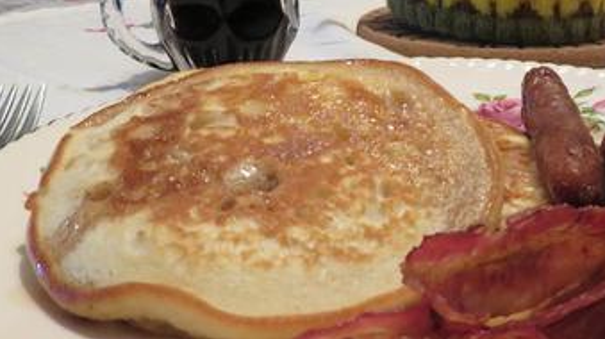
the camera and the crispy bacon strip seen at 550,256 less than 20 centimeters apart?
no
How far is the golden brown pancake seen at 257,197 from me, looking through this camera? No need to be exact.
44 centimeters
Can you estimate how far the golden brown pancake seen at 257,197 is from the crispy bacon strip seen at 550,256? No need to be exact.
9 centimeters
